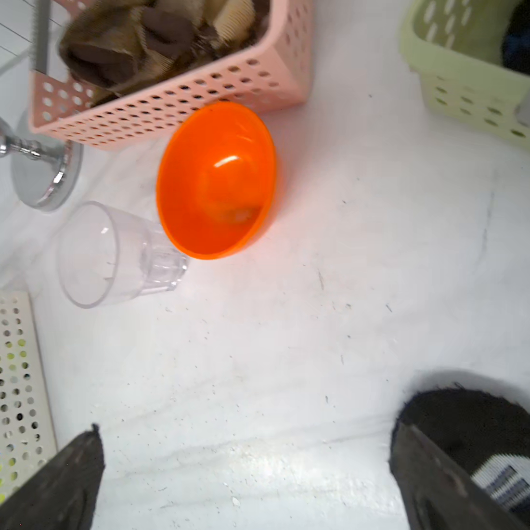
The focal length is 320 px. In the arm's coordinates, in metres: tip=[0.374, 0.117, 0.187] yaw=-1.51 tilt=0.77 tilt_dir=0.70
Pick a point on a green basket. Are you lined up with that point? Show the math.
Green basket: at (456, 21)
Going straight down, the gripper lands at: (360, 367)
Offset right in the picture ≈ 0.070 m
Offset up in the picture ≈ 0.192 m
Picture right, in the arm's axes = (cos(yaw), sin(yaw)) = (cos(-1.51), sin(-1.51)) = (0.061, -0.998)
Picture up, in the arm's axes = (-sin(yaw), cos(yaw)) = (0.998, 0.061)
Move = offset right × picture right + offset up × picture up = 0.070 × (0.061, -0.998) + 0.192 × (0.998, 0.061) = (0.196, -0.058) m
Target = tip + move = (0.374, 0.117) + (0.196, -0.058) = (0.570, 0.059) m
Length of the move = √(0.196² + (-0.058)²) = 0.204 m
Lined up (within 0.02 m)? 0.204 ≥ 0.02, so no
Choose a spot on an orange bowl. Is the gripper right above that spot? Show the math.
Orange bowl: at (218, 172)
Going straight down, the gripper lands at: (360, 367)
Offset right in the picture ≈ -0.110 m
Offset up in the picture ≈ 0.152 m
Picture right, in the arm's axes = (cos(yaw), sin(yaw)) = (cos(-1.51), sin(-1.51)) = (0.061, -0.998)
Picture up, in the arm's axes = (-sin(yaw), cos(yaw)) = (0.998, 0.061)
Move = offset right × picture right + offset up × picture up = -0.110 × (0.061, -0.998) + 0.152 × (0.998, 0.061) = (0.145, 0.119) m
Target = tip + move = (0.374, 0.117) + (0.145, 0.119) = (0.519, 0.236) m
Length of the move = √(0.145² + 0.119²) = 0.188 m
Lined up (within 0.02 m)? 0.188 ≥ 0.02, so no
